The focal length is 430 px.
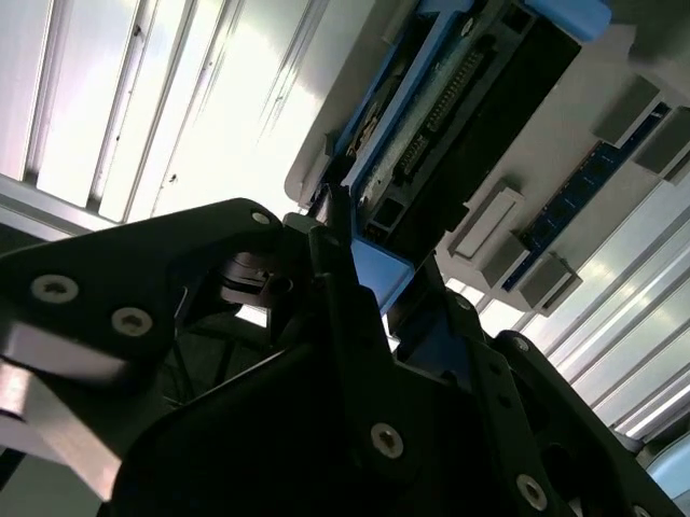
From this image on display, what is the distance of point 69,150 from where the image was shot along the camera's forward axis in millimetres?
263

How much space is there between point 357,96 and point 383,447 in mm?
220

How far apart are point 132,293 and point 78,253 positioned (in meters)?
0.012

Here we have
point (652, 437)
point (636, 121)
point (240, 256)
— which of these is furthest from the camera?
point (652, 437)

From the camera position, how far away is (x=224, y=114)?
0.255 meters

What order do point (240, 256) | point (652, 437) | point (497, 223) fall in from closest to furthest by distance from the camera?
point (240, 256)
point (497, 223)
point (652, 437)

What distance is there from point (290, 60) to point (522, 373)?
0.206m

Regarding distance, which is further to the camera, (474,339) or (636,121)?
(636,121)

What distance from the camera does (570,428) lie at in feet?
0.317

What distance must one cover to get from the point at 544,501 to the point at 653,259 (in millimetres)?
315

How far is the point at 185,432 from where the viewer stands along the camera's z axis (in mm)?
60

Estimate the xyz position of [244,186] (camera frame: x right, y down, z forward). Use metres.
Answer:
(-0.064, -0.045, 0.278)

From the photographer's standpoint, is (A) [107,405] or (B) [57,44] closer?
(A) [107,405]

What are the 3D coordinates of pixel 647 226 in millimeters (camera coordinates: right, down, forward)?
(213, -21, 296)

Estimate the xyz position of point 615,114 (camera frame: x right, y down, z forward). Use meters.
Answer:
(0.158, -0.083, 0.246)

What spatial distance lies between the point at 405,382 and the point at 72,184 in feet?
0.903

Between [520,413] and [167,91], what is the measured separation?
0.249 metres

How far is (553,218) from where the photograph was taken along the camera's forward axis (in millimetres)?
268

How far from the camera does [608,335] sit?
344 millimetres

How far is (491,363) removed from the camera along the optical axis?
0.095 m

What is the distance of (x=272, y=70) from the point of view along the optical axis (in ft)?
0.797

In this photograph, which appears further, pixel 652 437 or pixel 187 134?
pixel 652 437

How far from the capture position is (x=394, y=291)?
0.124 metres
